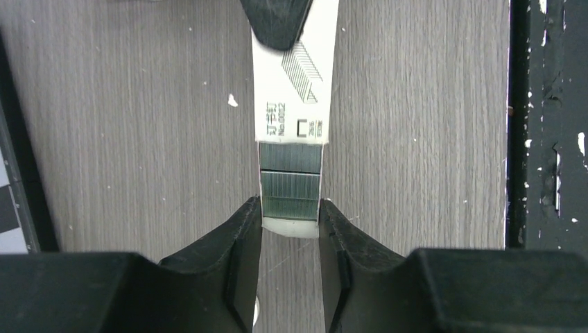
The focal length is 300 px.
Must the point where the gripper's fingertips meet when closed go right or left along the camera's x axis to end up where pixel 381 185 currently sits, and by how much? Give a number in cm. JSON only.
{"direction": "right", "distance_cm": 6.4}

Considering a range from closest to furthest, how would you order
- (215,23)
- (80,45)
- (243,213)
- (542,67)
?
(243,213), (542,67), (215,23), (80,45)

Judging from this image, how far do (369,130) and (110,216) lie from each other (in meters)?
0.223

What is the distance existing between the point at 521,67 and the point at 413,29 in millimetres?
74

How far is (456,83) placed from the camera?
0.200 metres

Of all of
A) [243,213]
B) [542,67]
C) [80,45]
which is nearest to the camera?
[243,213]

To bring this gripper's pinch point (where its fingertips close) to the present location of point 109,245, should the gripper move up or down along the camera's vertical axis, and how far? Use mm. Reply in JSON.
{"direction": "down", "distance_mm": 48}

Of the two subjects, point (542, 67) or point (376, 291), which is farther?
point (542, 67)

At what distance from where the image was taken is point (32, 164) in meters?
0.259

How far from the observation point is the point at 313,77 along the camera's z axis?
110mm

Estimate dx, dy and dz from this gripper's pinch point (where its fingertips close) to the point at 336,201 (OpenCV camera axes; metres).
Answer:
(0.033, 0.006, 0.067)

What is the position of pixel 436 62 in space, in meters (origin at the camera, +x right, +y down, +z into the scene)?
(0.097, -0.072, 0.202)

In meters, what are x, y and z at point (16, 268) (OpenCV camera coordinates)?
(-0.031, 0.011, 0.033)

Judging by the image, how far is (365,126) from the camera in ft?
0.693

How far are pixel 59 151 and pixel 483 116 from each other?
1.106 feet

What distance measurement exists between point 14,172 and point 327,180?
0.256 m

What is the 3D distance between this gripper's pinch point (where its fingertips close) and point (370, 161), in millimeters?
87

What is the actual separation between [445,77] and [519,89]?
4.7cm

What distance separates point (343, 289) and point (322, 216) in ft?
0.194

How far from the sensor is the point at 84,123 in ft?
0.834

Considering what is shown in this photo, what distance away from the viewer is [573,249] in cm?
18.8

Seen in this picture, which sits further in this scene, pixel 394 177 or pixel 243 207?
pixel 394 177

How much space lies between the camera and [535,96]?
191 millimetres

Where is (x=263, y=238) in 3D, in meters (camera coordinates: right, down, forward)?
(-0.023, 0.053, 0.227)

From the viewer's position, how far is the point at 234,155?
23.0 cm

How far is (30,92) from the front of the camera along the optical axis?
0.863ft
